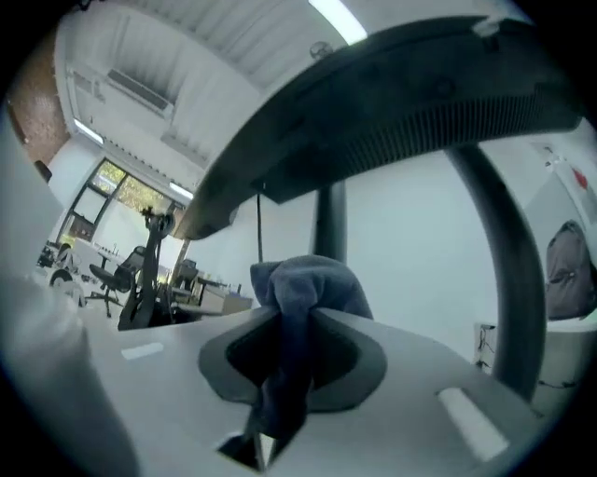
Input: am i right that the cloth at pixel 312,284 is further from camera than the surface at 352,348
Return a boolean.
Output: True
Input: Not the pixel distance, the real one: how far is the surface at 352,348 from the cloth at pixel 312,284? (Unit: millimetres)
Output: 49
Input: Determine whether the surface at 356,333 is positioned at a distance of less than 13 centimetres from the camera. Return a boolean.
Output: True
